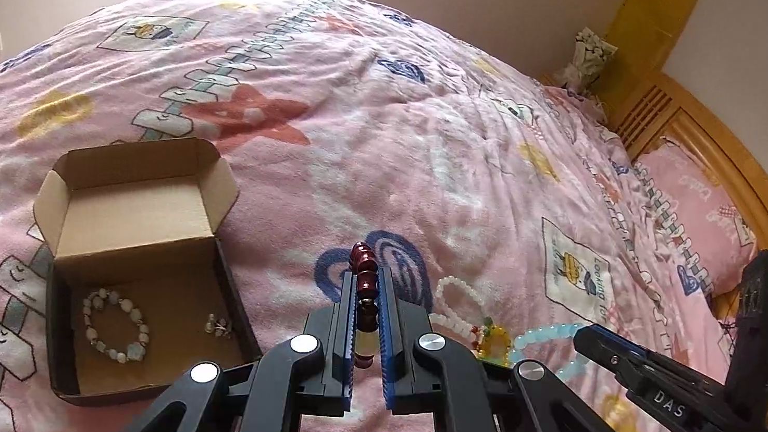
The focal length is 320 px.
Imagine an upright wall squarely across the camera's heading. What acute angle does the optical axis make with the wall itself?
46°
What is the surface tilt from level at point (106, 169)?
44°
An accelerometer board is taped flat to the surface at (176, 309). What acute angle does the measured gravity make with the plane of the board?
88°
